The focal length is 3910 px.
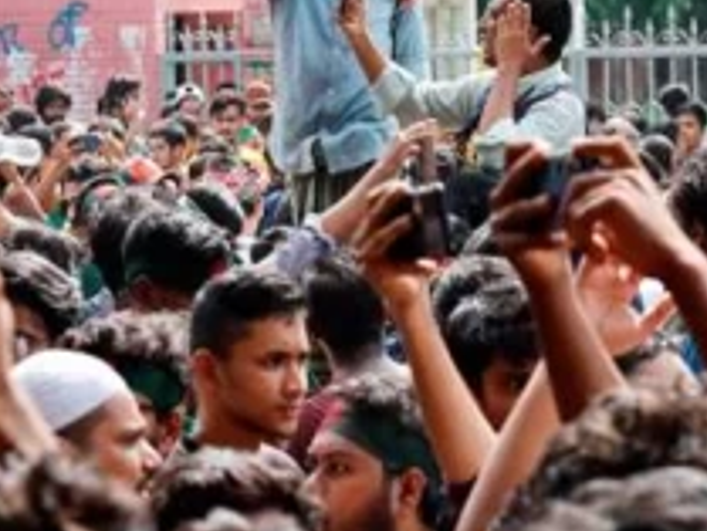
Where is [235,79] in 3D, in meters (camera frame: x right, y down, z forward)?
(-0.85, -1.34, 28.09)

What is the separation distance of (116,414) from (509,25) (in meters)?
3.64

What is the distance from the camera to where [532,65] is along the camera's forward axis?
9778 millimetres

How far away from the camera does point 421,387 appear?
6394 millimetres

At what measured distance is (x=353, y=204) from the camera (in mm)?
8351

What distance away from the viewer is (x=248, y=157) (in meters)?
19.3

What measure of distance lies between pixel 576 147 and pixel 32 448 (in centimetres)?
134

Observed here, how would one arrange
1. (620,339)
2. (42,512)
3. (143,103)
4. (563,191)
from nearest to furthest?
(42,512) → (563,191) → (620,339) → (143,103)

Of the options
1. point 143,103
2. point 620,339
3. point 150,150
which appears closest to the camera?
point 620,339

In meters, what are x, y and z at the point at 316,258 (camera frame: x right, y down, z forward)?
(-0.08, -0.01, 8.43)

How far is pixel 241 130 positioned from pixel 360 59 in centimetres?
1124

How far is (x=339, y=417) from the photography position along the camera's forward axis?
22.3 feet

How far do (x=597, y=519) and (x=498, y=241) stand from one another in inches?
44.0

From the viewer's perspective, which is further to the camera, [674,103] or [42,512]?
[674,103]

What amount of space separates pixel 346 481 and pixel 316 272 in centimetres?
154

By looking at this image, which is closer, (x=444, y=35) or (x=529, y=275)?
(x=529, y=275)

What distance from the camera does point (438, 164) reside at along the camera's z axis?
10730mm

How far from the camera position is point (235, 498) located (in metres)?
5.45

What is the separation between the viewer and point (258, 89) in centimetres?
2318

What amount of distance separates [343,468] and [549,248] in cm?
131

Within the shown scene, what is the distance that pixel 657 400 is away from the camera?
15.7ft

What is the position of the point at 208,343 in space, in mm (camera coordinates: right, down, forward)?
(-277, 148, 7444)
